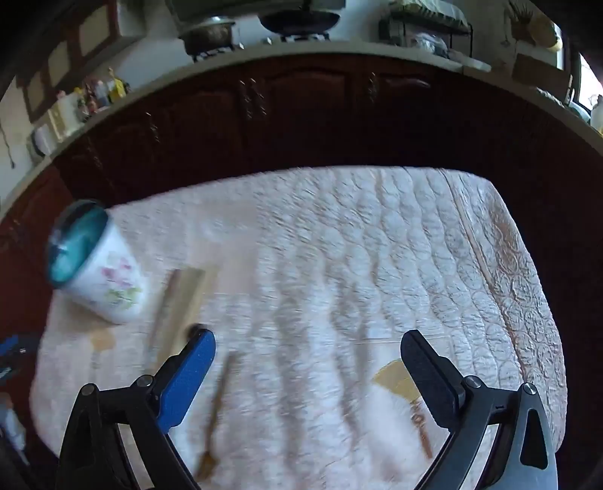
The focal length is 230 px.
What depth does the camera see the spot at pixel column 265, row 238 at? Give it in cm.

Depth: 29.7 centimetres.

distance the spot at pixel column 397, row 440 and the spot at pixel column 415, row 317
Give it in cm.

approx 12.7 centimetres

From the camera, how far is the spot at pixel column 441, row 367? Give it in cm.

Depth: 7.2 centimetres.

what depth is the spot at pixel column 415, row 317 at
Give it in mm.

Roughly 223 millimetres from the viewpoint.

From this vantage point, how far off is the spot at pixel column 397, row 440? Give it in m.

The spot at pixel column 397, row 440 sits about 0.150 metres away.

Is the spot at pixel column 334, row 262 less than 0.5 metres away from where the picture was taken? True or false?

True.

